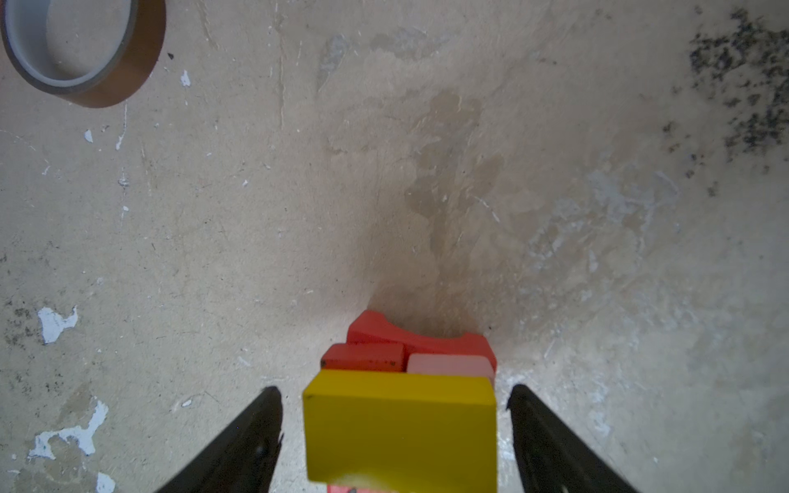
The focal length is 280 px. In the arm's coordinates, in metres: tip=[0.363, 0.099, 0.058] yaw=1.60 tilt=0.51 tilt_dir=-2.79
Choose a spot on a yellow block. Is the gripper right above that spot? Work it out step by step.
Yellow block: at (401, 432)
Spot straight below the gripper: (390, 404)
Offset right in the image ≈ 0.005 m
Offset up in the image ≈ -0.002 m
Image right, in the arm's axes = (cos(yaw), sin(yaw)) = (cos(1.60), sin(1.60)) = (-0.029, 1.000)
Image up, in the arm's axes = (-sin(yaw), cos(yaw)) = (-1.000, -0.029)
Move = offset right × image right + offset up × image up = 0.005 × (-0.029, 1.000) + (-0.002) × (-1.000, -0.029) = (0.002, 0.005) m
Target = tip + move = (0.363, 0.099) + (0.002, 0.005) = (0.365, 0.104) m
Length of the move = √(0.002² + 0.005²) = 0.005 m
Lined up (within 0.02 m)? 0.005 < 0.02, so yes
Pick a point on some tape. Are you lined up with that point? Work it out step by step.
Tape: at (113, 81)
Spot straight below the gripper: (390, 404)
Offset right in the image ≈ -0.159 m
Offset up in the image ≈ 0.136 m
Image right, in the arm's axes = (cos(yaw), sin(yaw)) = (cos(1.60), sin(1.60)) = (-0.029, 1.000)
Image up, in the arm's axes = (-sin(yaw), cos(yaw)) = (-1.000, -0.029)
Move = offset right × image right + offset up × image up = -0.159 × (-0.029, 1.000) + 0.136 × (-1.000, -0.029) = (-0.131, -0.163) m
Target = tip + move = (0.363, 0.099) + (-0.131, -0.163) = (0.232, -0.064) m
Length of the move = √((-0.131)² + (-0.163)²) = 0.209 m
Lined up (within 0.02 m)? 0.209 ≥ 0.02, so no
